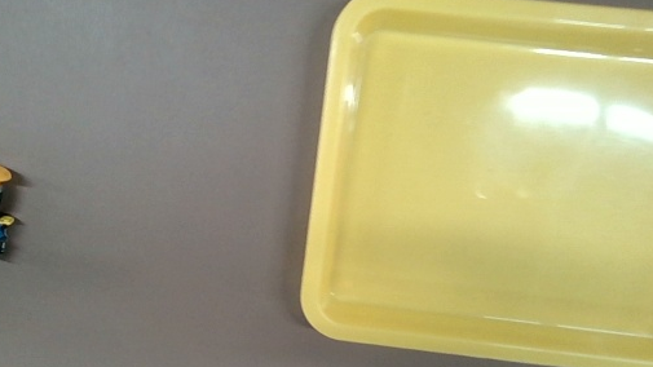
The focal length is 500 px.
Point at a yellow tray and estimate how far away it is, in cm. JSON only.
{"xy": [498, 206], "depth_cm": 40.2}
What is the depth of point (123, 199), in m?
0.42
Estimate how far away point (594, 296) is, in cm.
41.5
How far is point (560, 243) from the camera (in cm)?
40.6
